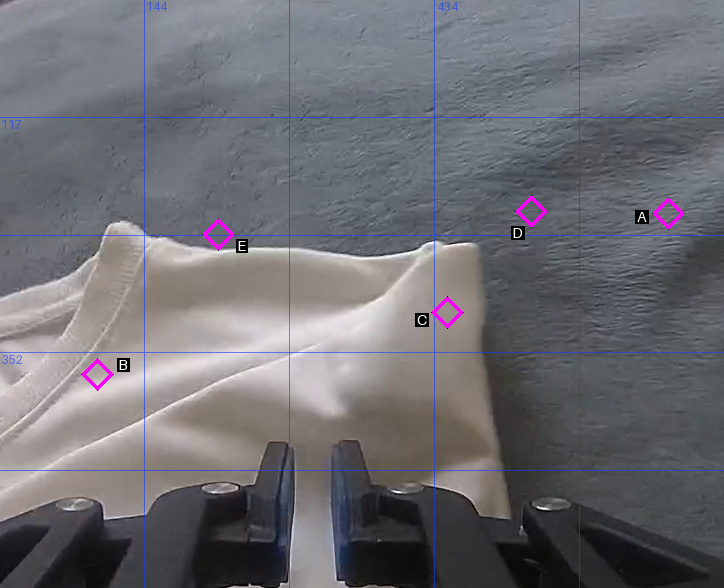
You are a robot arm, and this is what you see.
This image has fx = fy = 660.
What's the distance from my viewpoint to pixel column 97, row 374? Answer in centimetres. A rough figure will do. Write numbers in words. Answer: twenty-one centimetres
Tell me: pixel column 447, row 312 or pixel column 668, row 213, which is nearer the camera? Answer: pixel column 447, row 312
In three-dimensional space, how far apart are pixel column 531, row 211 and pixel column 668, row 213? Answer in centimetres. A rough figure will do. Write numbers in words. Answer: five centimetres
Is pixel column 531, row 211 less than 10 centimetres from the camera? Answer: no
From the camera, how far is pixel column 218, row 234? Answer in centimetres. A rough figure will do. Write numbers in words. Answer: twenty-five centimetres
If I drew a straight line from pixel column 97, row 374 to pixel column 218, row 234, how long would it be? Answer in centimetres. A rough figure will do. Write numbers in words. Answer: seven centimetres
